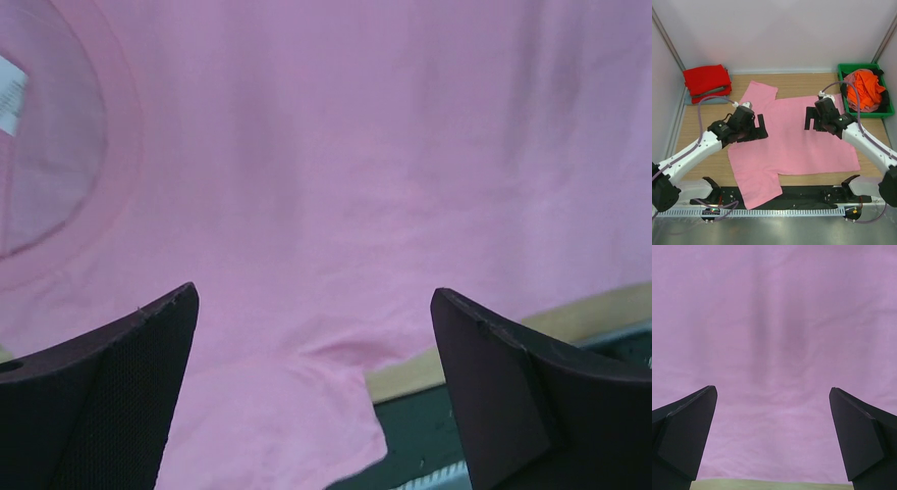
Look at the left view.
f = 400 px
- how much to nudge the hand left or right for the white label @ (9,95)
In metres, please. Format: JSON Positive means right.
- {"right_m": -0.162}
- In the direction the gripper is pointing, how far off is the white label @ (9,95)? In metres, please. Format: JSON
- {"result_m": 0.113}
